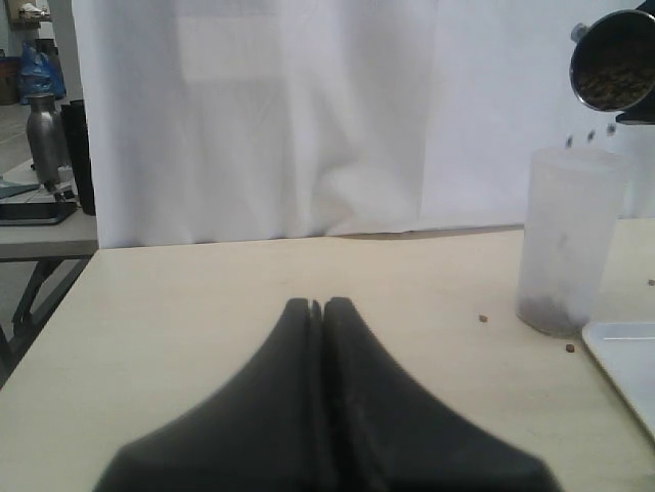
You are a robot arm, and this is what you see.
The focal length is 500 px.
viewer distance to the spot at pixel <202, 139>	0.66 m
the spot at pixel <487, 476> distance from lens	0.05 m
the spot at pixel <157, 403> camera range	0.43 m
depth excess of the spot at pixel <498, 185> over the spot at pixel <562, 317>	0.21 m
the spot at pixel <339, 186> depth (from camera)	0.69 m
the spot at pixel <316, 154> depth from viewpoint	0.67 m
